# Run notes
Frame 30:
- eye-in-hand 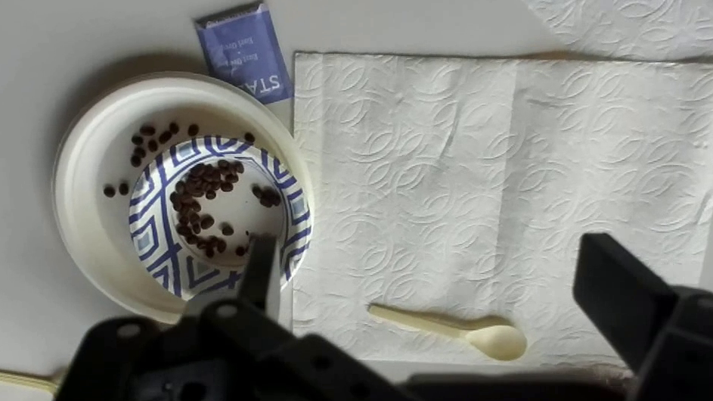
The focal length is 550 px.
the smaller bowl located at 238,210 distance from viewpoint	485mm.
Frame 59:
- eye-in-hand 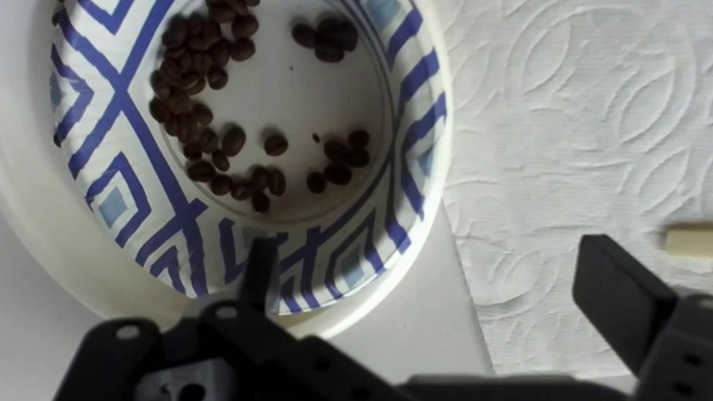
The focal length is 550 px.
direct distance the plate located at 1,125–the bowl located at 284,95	145mm.
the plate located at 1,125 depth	255mm.
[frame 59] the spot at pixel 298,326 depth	248mm.
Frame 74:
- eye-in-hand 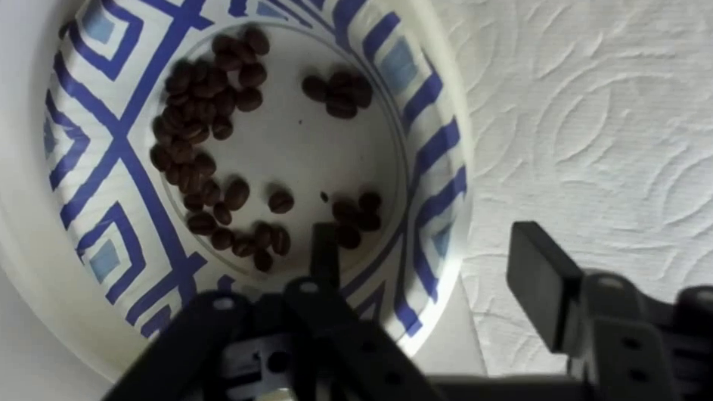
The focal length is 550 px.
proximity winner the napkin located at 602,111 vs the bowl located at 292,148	The napkin.
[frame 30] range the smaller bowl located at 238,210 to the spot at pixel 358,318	148mm.
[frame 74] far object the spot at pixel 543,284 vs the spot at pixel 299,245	The spot at pixel 299,245.
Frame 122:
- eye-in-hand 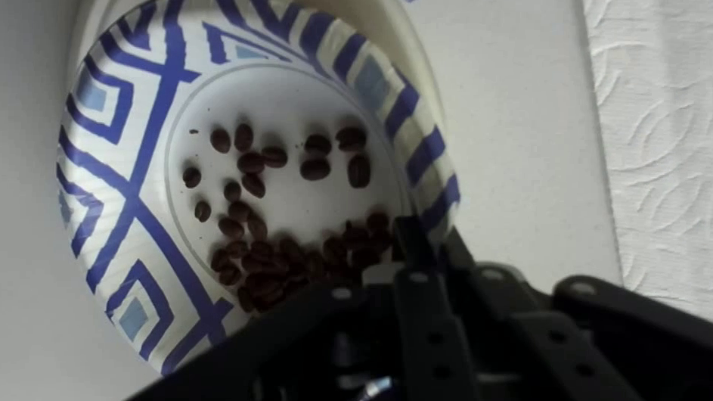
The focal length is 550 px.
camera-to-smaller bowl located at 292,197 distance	206mm.
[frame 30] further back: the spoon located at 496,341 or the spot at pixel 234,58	The spoon located at 496,341.
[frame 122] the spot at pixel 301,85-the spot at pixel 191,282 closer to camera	The spot at pixel 301,85.
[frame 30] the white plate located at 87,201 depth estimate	478mm.
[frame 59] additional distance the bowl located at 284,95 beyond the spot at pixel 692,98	38mm.
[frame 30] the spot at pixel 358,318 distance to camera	512mm.
